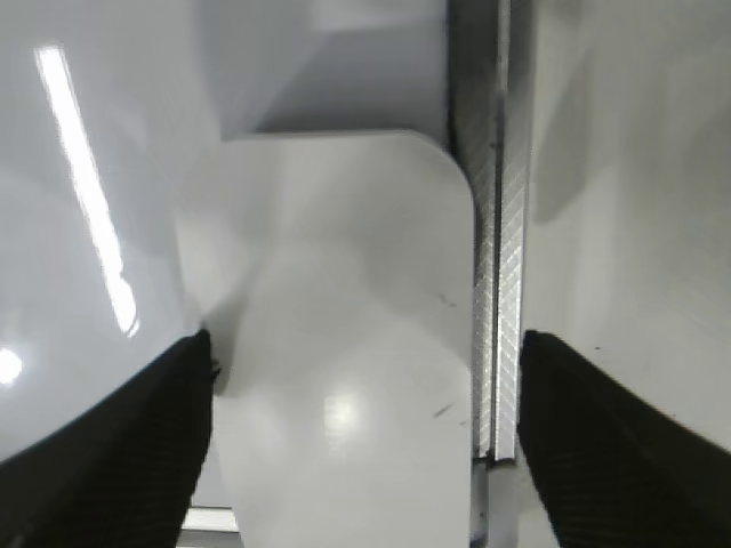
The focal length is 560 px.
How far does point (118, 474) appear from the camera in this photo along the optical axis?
0.08 meters

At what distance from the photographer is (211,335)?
0.423 feet

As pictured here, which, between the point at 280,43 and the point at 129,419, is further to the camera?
the point at 280,43

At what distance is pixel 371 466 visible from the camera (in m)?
0.14

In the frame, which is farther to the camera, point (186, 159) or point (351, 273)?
point (186, 159)

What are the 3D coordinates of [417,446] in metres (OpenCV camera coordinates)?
(0.012, 0.046, 0.135)

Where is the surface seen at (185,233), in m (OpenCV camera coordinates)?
(-0.039, -0.004, 0.121)

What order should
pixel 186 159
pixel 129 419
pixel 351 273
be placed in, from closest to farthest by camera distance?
pixel 129 419 < pixel 351 273 < pixel 186 159

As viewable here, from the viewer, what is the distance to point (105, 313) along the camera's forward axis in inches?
6.86

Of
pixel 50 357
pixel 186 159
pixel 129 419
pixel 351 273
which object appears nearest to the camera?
pixel 129 419

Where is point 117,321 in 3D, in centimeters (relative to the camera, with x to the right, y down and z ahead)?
(-7.8, 2.1, 17.5)

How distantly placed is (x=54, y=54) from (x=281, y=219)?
0.08 metres

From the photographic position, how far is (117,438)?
0.265ft

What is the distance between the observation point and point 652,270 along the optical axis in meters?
0.15

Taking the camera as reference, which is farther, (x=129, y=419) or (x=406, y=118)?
(x=406, y=118)

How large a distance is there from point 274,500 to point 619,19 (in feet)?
0.47

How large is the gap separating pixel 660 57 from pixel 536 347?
0.07 m

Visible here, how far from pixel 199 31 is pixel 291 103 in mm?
27

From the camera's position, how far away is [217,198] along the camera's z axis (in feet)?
0.38

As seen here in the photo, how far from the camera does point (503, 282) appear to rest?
14.8 cm

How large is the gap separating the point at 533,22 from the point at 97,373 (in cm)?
16.7

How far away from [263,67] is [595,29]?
0.08 meters

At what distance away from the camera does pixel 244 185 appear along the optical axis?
0.11 meters
